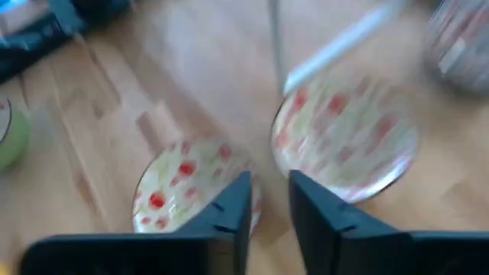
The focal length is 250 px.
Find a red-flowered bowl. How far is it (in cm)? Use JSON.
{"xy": [345, 133], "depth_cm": 27.0}
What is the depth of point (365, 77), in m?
0.306
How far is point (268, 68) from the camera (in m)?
0.335
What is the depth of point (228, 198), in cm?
7.7
